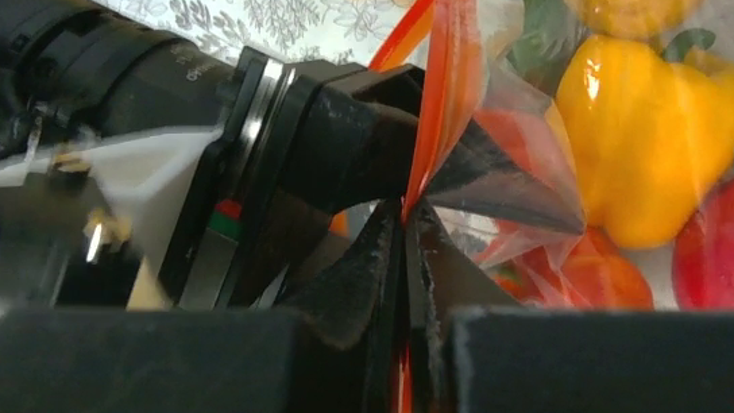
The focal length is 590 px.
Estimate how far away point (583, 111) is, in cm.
21.2
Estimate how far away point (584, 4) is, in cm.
21.8
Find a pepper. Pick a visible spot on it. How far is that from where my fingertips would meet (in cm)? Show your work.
Where the fingertips would meet: at (405, 206), depth ≈ 14.9 cm
Pepper: at (655, 114), depth ≈ 20.5 cm
Ahead = object depth − fingertip depth = 20.5 − 14.9 = 5.6 cm
Right of the fingertips ≈ 8.7 cm
Down from the fingertips ≈ -2.6 cm
Straight-line distance = √(ahead² + right² + down²) = √(5.6² + 8.7² + (-2.6)²) = 10.7 cm
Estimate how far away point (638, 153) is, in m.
0.208
